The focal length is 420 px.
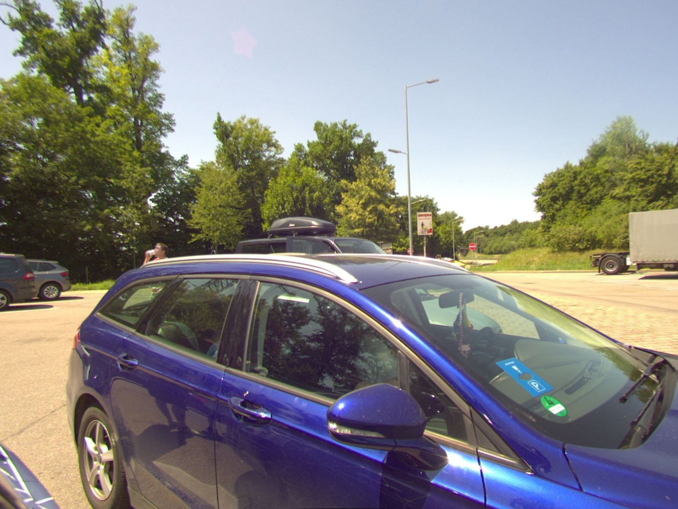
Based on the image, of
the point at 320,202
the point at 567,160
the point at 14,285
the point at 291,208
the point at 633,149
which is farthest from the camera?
the point at 567,160

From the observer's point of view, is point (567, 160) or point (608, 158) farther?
point (567, 160)

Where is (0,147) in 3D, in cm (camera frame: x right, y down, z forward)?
(-1985, -607, 2510)

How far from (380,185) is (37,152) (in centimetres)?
2226

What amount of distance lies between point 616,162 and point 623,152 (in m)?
1.33

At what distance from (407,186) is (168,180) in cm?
2511

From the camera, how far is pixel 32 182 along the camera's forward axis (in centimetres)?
2552

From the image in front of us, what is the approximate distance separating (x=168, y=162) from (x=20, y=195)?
19622 millimetres

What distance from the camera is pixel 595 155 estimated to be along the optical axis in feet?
161

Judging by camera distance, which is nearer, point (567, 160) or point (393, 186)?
point (393, 186)

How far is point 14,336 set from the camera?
28.1 feet

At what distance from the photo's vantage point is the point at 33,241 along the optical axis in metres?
26.2

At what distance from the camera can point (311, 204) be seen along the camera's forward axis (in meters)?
35.1

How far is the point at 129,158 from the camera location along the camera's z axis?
104 feet

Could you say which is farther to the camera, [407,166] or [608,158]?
[608,158]

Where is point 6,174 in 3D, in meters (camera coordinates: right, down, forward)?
(-20.88, -4.90, 26.86)

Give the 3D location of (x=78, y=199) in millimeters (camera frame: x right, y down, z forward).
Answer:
(-16438, -3383, 26907)

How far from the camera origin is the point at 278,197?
35.2 meters

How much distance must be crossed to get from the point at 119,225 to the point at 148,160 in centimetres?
866

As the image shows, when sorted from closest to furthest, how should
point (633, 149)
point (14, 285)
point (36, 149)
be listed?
point (14, 285) < point (36, 149) < point (633, 149)

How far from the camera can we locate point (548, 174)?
49.9m

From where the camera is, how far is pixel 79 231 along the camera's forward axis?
24.5 m

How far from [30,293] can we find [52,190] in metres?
19.0
